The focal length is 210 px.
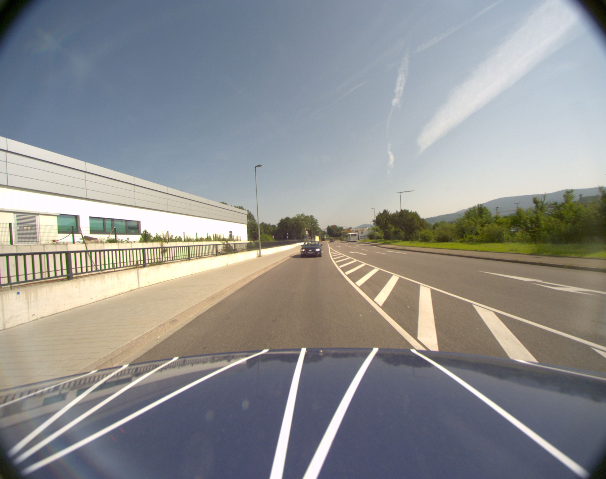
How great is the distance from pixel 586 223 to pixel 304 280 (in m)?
21.0

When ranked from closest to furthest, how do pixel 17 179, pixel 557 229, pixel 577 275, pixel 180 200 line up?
pixel 577 275 → pixel 17 179 → pixel 557 229 → pixel 180 200

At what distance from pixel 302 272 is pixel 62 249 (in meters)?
14.0

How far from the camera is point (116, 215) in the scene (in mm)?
19888

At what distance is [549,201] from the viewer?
19.3m

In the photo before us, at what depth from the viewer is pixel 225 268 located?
12727 millimetres

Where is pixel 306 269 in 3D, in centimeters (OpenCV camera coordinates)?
(10, 154, 1195)

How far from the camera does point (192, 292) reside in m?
6.73

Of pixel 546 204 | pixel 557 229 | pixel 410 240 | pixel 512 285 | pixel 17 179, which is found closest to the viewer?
pixel 512 285

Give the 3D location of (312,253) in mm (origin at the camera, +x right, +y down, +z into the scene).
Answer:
(727, 995, 18238)

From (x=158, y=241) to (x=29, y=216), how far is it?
807cm

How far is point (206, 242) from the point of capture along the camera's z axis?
27.4 m

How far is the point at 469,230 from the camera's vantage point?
75.8 ft

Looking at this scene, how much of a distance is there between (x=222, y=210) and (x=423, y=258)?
32933 millimetres

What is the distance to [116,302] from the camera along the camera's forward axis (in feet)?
20.1

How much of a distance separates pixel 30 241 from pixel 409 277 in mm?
19775

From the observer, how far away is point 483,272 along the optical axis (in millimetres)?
9140

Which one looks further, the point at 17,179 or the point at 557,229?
the point at 557,229

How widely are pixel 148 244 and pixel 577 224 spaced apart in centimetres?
3213

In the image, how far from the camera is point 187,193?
28844mm

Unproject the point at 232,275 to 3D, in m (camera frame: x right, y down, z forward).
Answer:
(-3.28, 1.56, 9.79)

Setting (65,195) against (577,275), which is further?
(65,195)

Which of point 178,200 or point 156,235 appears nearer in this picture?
point 156,235
